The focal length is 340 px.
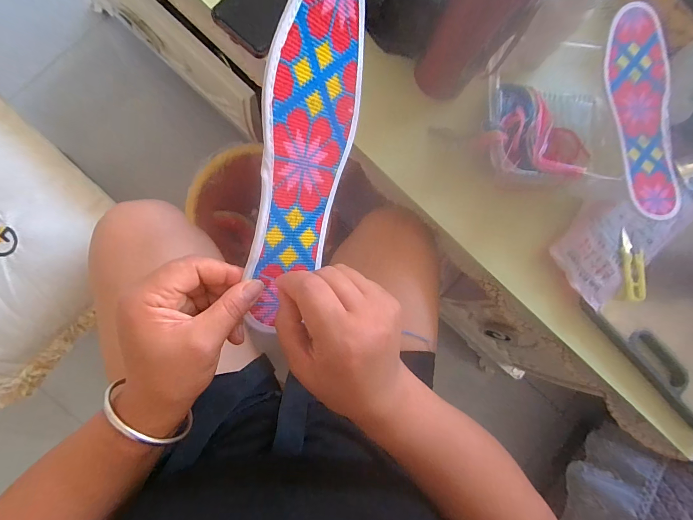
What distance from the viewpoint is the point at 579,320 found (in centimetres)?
43.7

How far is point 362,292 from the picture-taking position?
222 mm

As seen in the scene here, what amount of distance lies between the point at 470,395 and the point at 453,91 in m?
1.131

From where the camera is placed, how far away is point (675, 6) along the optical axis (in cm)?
45.9

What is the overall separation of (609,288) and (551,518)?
27.7 centimetres

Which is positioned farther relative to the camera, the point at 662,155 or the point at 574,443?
the point at 574,443

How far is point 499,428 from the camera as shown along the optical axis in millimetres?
1158

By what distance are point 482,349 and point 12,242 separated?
89.0 centimetres

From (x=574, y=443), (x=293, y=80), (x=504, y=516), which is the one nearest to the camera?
(x=293, y=80)

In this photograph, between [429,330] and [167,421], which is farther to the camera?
[429,330]

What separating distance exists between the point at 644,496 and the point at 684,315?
444 mm

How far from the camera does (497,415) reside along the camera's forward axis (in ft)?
3.787

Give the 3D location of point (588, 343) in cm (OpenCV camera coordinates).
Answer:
(30.9, 10.8, 44.1)

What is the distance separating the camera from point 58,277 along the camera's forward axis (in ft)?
1.591

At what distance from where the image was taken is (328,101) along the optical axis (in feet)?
0.803

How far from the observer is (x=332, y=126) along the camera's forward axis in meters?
0.255

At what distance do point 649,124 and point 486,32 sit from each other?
0.785 feet

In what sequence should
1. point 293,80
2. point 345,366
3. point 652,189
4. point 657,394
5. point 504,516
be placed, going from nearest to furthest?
point 345,366 → point 293,80 → point 504,516 → point 652,189 → point 657,394

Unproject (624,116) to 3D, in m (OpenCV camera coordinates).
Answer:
(0.322, -0.165, 0.410)

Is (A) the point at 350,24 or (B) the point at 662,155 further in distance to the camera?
(B) the point at 662,155

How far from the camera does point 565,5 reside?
0.390 metres

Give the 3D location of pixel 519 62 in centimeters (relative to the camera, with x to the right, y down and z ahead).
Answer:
(21.8, -24.8, 44.6)

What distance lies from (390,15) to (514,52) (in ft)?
0.541
